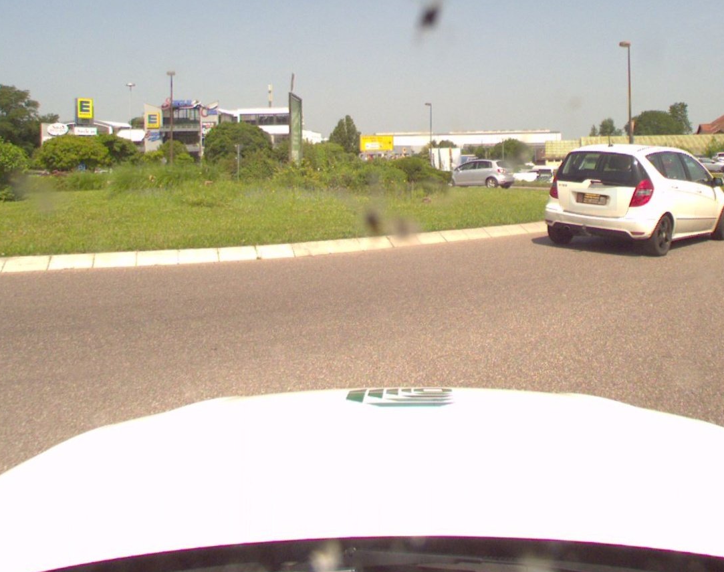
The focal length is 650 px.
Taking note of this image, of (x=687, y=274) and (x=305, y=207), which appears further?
(x=305, y=207)

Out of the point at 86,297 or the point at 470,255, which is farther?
the point at 470,255

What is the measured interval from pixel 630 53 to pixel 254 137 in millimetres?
32956

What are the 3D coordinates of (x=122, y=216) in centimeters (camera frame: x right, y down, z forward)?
(-435, -128, 1203)

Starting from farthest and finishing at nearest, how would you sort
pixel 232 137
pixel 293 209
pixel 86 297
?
pixel 232 137 > pixel 293 209 > pixel 86 297

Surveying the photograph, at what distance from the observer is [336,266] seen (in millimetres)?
8189

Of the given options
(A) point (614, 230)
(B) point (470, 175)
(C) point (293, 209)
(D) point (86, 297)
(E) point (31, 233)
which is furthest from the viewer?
(B) point (470, 175)

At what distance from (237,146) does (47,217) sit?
37.3m

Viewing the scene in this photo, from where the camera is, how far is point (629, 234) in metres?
8.62

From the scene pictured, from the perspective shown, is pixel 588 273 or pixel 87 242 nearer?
pixel 588 273

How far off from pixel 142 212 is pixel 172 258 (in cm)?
424

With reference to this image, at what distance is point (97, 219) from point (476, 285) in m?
7.66

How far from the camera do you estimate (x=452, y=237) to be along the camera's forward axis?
10499 millimetres

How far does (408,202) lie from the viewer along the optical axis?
50.0 feet

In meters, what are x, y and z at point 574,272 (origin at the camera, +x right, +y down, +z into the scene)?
(2.53, -0.16, 7.74)

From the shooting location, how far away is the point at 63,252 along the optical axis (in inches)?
335

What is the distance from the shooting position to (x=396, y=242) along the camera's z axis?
994 cm

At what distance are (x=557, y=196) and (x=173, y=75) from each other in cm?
4175

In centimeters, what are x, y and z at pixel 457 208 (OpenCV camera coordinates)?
(207, -166, 1390)

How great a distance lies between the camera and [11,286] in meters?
7.32

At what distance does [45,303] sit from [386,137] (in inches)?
1597

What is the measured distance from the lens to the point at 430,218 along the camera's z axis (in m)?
11.8

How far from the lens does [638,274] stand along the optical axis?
301 inches
